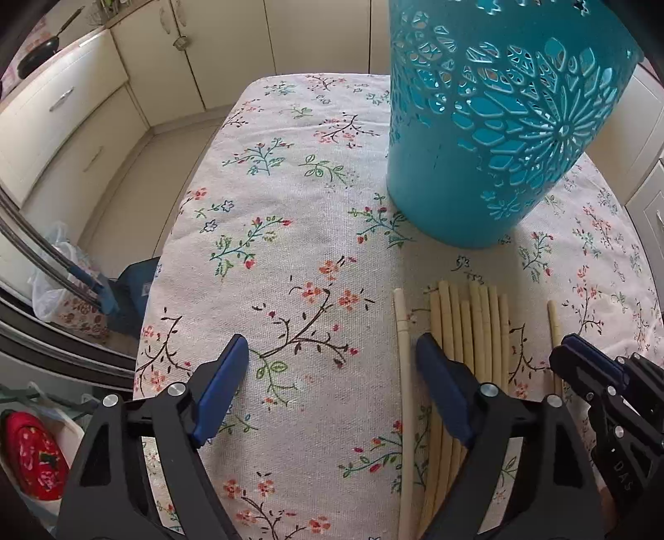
[request] What's the range from the camera to pixel (364, 351)? No need to be exact. Reply in plain English.
[reply] Pixel (364, 351) sits about 12 cm away.
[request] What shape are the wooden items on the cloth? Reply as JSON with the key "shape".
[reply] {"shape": "long thin sticks"}
[request] How far is it from the chopsticks seen at (469, 332) over to pixel (500, 138)? No need to be exact. Reply in plain English.
[reply] 9 cm
[request] For my depth test, please say which of pixel (274, 218) and pixel (389, 346) is the farther object. Reply in plain English.
[reply] My answer is pixel (274, 218).
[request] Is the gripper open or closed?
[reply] Open
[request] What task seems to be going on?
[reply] Picking up thin wooden sticks
[request] depth of the chopsticks seen at (469, 332)
No need to be exact. Reply in plain English.
[reply] 12 cm, roughly.
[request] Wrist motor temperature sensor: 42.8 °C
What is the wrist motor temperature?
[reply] The wrist motor temperature is 42.8 °C.
